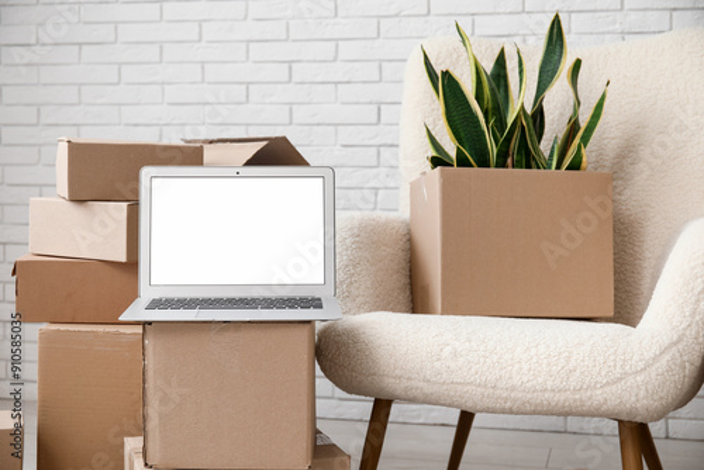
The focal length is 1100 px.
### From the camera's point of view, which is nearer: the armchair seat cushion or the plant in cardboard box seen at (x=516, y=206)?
The armchair seat cushion.

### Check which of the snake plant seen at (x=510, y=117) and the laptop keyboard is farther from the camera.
The snake plant.

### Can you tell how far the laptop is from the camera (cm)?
192 cm.

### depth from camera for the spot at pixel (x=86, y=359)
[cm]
202 cm.

